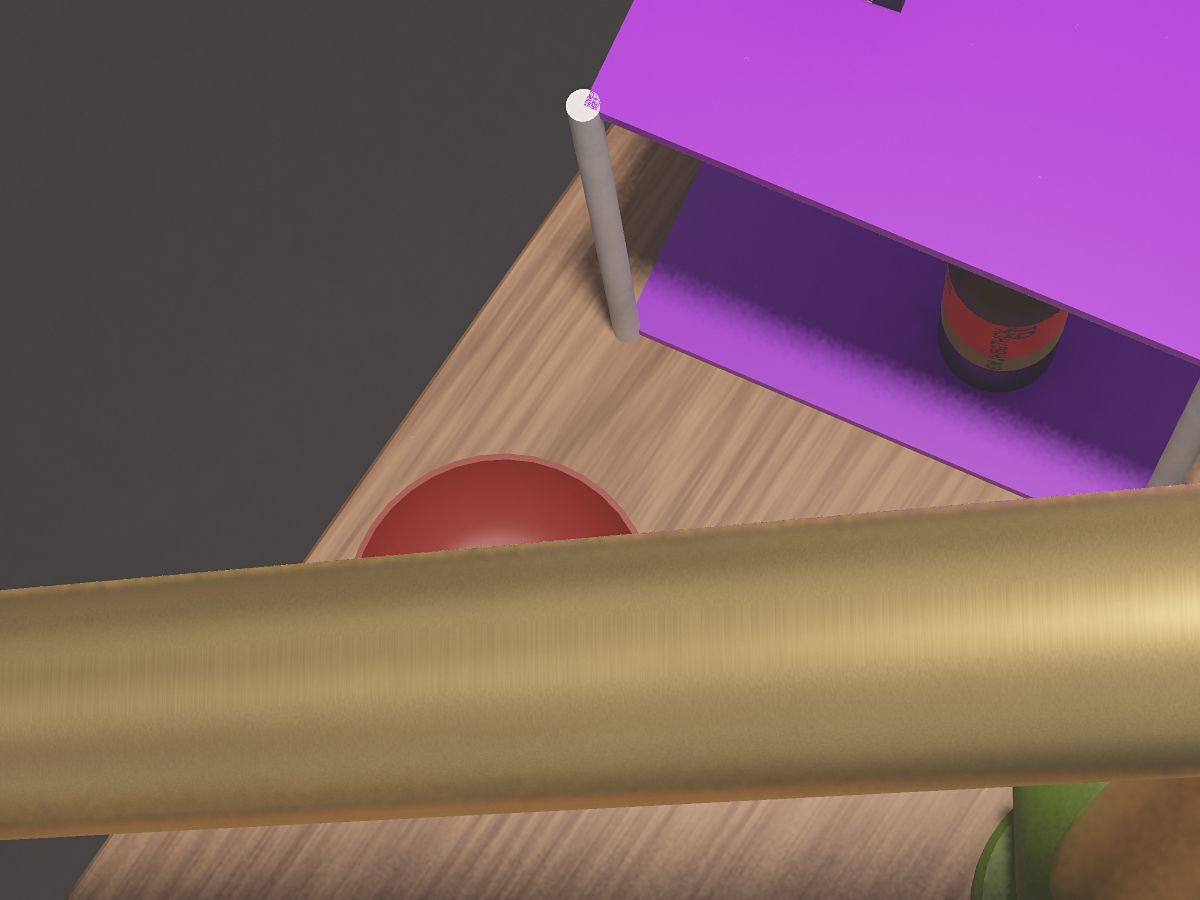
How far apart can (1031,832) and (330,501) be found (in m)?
1.133

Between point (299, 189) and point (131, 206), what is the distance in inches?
5.41

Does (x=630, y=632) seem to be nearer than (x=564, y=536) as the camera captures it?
Yes

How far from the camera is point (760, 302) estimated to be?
149.7 centimetres

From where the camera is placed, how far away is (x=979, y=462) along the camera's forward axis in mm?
1470

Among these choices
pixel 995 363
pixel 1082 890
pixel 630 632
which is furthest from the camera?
pixel 995 363

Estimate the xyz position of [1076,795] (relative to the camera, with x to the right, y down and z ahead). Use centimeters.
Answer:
(20.5, 14.9, 128.6)

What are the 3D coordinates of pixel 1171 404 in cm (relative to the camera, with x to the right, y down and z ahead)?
(28.1, -2.2, 147.1)

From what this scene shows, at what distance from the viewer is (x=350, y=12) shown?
8.045ft

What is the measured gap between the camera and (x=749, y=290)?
1498 mm

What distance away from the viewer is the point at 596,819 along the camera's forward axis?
4.748 ft

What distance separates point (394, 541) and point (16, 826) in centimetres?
64.7

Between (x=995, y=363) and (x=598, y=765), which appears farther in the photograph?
(x=995, y=363)

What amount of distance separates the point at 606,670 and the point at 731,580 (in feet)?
0.125

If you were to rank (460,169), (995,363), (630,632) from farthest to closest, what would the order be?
(460,169), (995,363), (630,632)

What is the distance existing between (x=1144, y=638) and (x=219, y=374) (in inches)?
69.03

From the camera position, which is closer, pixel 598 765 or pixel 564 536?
pixel 598 765

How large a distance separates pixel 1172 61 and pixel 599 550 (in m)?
0.515

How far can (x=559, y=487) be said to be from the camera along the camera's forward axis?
57.58 inches

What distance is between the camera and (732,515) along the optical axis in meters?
1.479

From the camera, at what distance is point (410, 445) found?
149.9 centimetres

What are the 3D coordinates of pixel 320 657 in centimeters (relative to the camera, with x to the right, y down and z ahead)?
(-7.2, 5.3, 76.9)

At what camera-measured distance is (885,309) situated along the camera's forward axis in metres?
1.492
